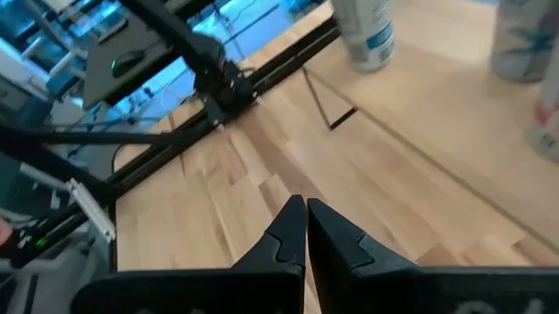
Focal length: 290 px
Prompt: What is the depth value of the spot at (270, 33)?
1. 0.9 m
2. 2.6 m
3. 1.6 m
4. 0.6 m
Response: 2

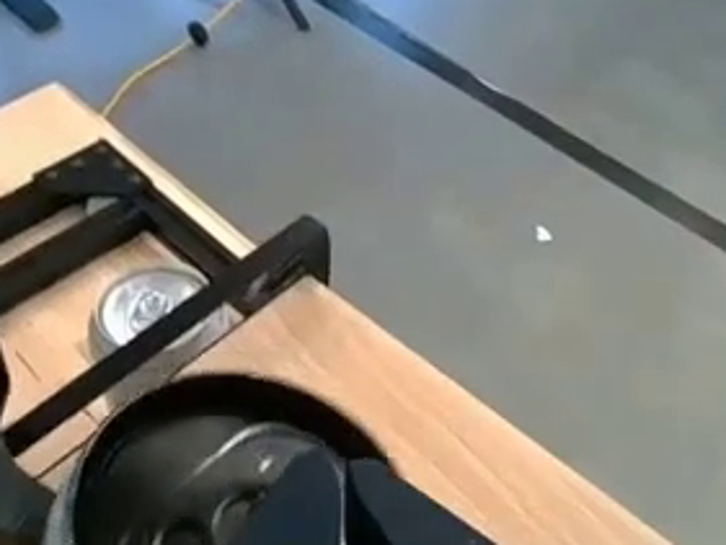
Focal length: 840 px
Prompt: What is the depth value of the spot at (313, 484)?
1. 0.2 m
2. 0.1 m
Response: 2

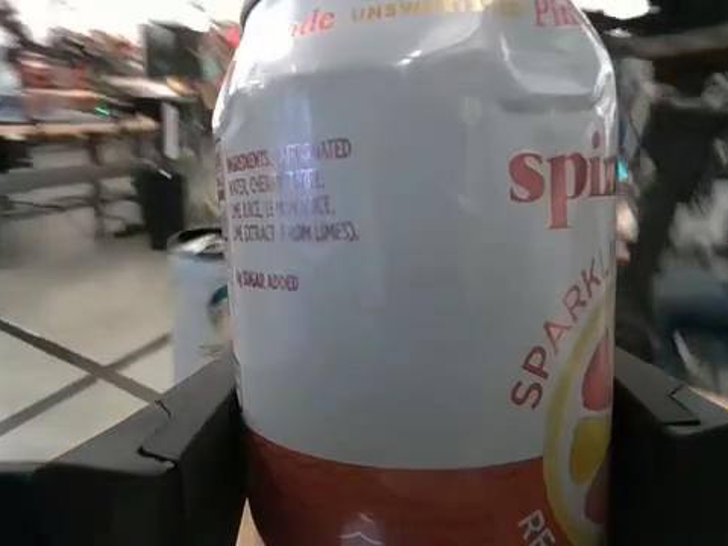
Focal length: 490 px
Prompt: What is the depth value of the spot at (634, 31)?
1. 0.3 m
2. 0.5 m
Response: 1

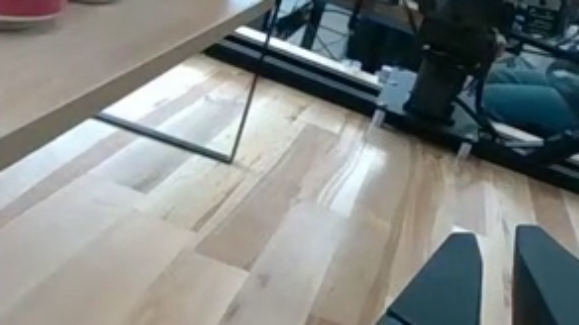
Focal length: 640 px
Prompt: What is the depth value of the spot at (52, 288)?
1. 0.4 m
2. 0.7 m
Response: 1

